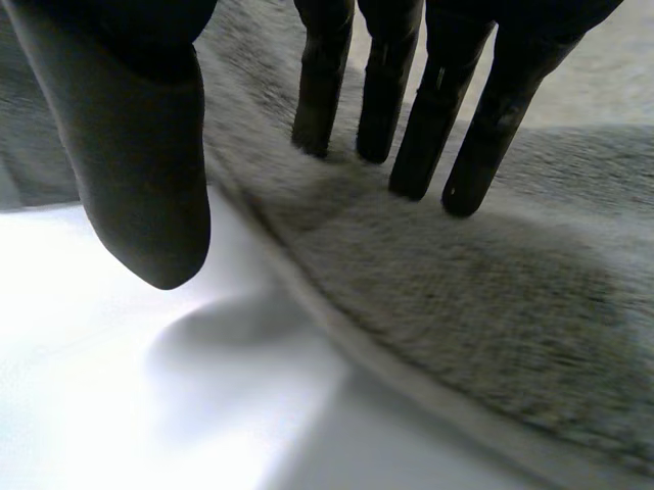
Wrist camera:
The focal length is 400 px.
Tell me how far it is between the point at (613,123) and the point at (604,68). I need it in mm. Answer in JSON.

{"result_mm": 72}

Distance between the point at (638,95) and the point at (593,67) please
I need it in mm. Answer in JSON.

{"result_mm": 66}

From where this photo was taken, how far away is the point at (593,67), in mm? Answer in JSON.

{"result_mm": 529}

